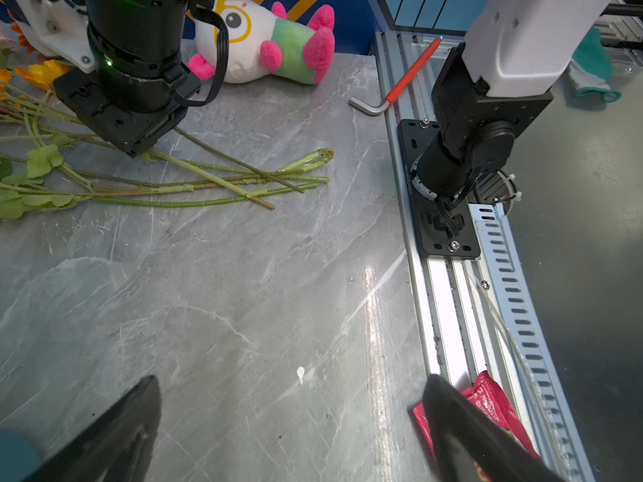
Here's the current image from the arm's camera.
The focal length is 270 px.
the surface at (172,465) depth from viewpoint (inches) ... 8.3
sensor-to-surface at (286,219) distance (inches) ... 12.5
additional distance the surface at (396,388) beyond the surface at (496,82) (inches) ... 1.8
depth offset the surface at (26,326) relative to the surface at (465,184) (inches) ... -3.9
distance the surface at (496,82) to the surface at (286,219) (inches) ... 8.7
